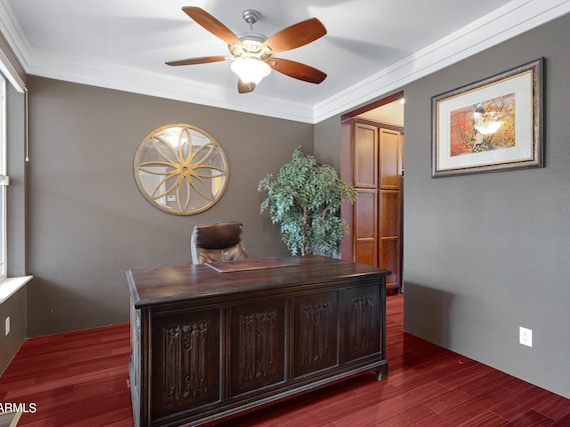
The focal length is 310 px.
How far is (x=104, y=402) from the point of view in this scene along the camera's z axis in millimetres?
1909

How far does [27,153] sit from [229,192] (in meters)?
1.92

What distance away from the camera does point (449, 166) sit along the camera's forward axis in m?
2.62

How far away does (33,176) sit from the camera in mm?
2848

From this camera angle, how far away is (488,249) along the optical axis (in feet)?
7.75

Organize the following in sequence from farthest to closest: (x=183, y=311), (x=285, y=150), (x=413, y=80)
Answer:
(x=285, y=150), (x=413, y=80), (x=183, y=311)

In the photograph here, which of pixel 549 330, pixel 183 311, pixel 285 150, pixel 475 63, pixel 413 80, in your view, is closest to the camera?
pixel 183 311

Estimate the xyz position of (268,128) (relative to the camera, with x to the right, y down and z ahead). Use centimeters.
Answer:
(-21, -110, 404)

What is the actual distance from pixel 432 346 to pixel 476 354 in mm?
349

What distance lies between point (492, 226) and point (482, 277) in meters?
0.40

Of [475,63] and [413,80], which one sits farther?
[413,80]

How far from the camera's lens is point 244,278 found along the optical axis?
6.36 feet

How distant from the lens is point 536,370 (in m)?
2.09

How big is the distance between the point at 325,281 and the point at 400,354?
120 cm

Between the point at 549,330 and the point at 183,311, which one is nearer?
the point at 183,311

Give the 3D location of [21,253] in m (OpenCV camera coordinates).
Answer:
(-2.32, 0.35, 2.77)

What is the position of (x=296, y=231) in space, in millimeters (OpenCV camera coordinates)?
(129, 210, 3626)

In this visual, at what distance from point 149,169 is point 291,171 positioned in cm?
153

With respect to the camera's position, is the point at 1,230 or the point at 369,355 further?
the point at 1,230

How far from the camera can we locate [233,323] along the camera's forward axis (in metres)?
1.72

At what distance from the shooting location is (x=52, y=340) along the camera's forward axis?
2805mm

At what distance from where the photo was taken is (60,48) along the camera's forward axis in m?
2.78

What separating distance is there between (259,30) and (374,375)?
275 cm
